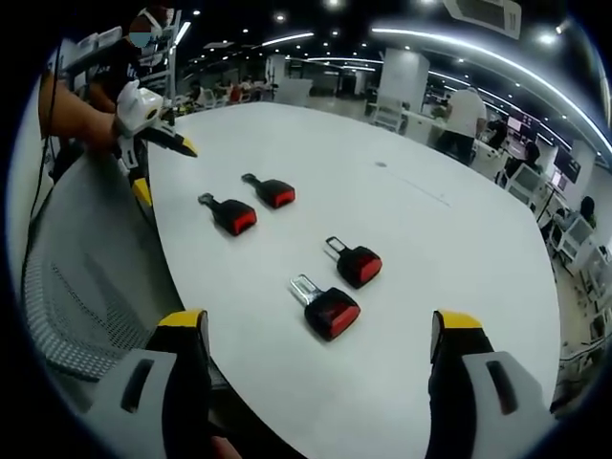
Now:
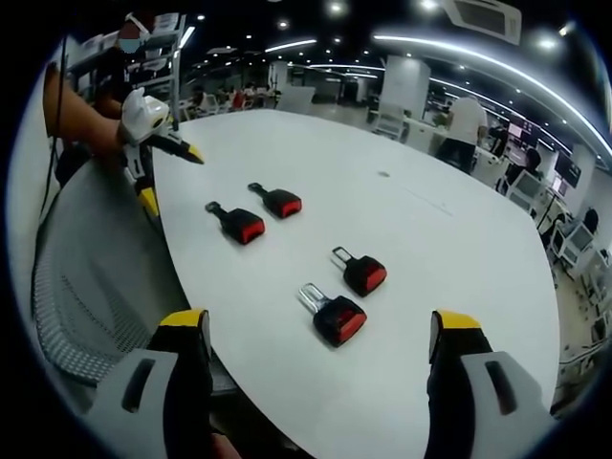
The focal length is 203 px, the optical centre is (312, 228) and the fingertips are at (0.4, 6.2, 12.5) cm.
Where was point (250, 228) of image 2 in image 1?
[241, 218]
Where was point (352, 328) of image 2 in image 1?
[345, 321]
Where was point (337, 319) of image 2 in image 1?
[328, 312]
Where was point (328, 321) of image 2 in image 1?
[320, 314]
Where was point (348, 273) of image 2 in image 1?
[341, 264]
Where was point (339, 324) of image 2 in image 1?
[331, 317]
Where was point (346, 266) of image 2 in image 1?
[340, 256]
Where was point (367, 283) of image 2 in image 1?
[361, 274]
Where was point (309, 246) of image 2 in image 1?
[302, 236]
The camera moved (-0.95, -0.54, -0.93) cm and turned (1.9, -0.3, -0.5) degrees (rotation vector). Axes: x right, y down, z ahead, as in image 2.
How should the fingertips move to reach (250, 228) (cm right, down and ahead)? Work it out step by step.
Match in image 1: (241, 218)
Lens distortion: small
Corrected for the turn = (241, 218) rotated by (-1.9, 0.3, 0.5) degrees = (242, 224)
Parallax in x = 242 - 250 = -8 px, too small to triangulate
Depth by eye ≈ 31.5 cm
Right of the camera ≈ -10.0 cm
Down from the camera ≈ -0.1 cm
Offset = (right, down, depth) - fingertips = (-10.0, -0.1, 31.5) - (0.4, 6.2, 12.5) = (-10.4, -6.3, 19.0) cm
Between the fingers? no
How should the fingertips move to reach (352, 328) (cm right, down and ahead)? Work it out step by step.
Match in image 1: (345, 321)
Lens distortion: small
Corrected for the turn = (345, 321) rotated by (-1.9, 0.3, 0.5) degrees = (346, 330)
Parallax in x = 346 - 352 = -6 px, too small to triangulate
Depth by eye ≈ 20.8 cm
Right of the camera ≈ 4.5 cm
Down from the camera ≈ 11.3 cm
Offset = (right, down, depth) - fingertips = (4.5, 11.3, 20.8) - (0.4, 6.2, 12.5) = (4.1, 5.1, 8.3) cm
Between the fingers? no
